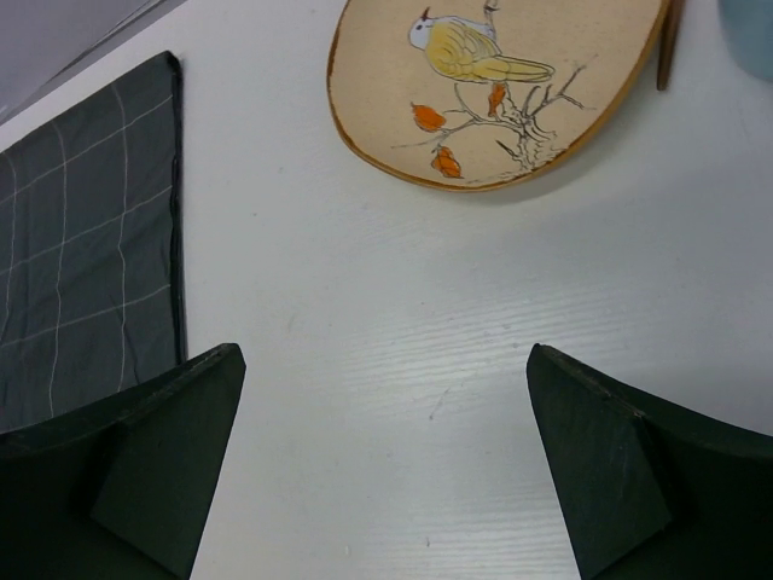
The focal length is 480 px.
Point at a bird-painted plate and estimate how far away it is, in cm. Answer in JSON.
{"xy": [468, 96], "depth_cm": 28.5}
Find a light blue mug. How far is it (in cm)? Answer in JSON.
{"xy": [747, 18], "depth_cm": 22.7}
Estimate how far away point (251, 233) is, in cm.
36.0
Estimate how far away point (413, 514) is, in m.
0.267
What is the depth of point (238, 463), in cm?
33.1
